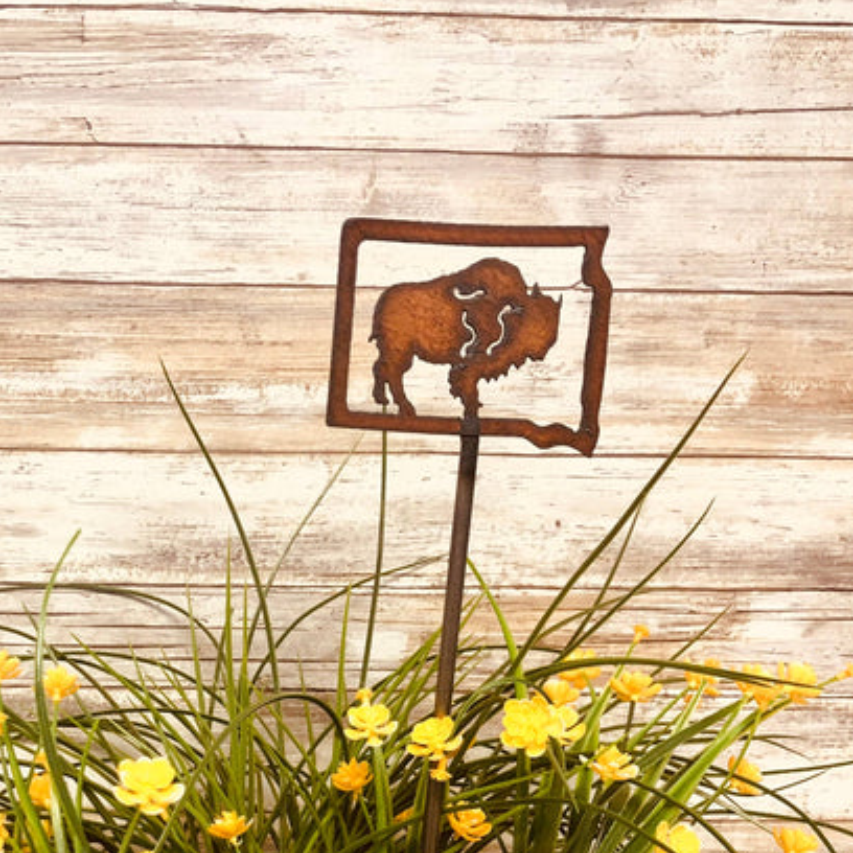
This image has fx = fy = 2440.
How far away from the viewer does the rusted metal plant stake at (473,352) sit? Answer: 1.28 metres.
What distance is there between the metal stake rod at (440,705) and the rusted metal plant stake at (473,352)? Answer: 0.19 metres.
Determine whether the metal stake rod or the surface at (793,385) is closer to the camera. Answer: The metal stake rod.
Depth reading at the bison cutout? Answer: 1.28 metres.
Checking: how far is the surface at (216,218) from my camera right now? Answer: 1.61 metres.
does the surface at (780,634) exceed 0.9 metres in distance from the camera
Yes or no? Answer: Yes.
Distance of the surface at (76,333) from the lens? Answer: 1.62 metres.
